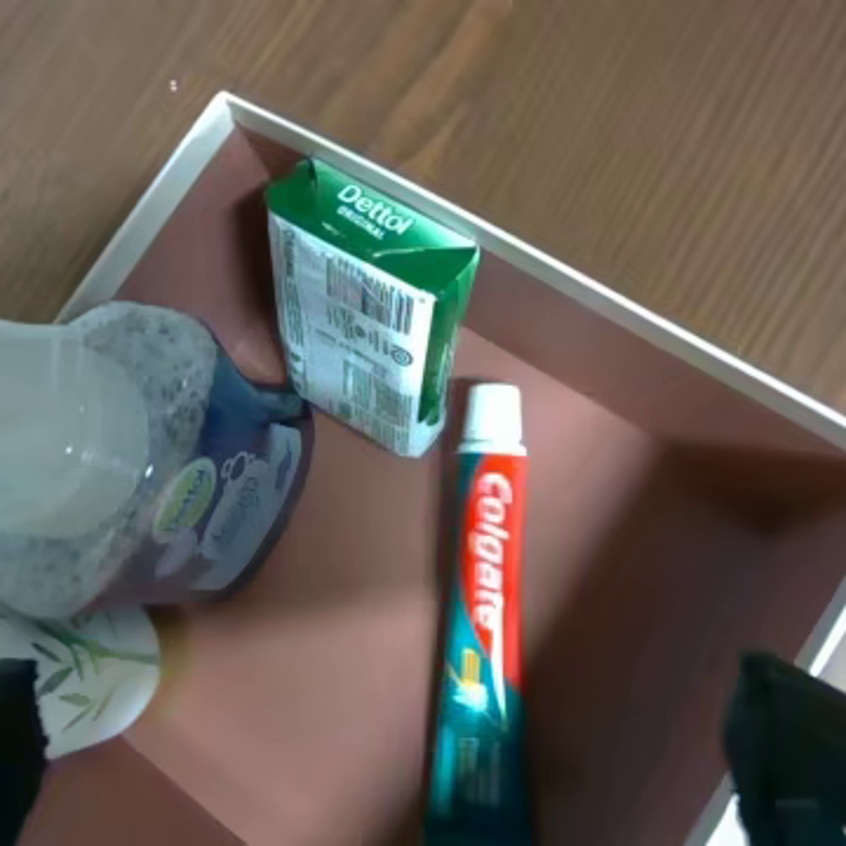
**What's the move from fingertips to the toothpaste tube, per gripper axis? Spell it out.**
three centimetres to the right; twelve centimetres down; eight centimetres forward

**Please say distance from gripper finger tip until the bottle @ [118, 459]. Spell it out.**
nine centimetres

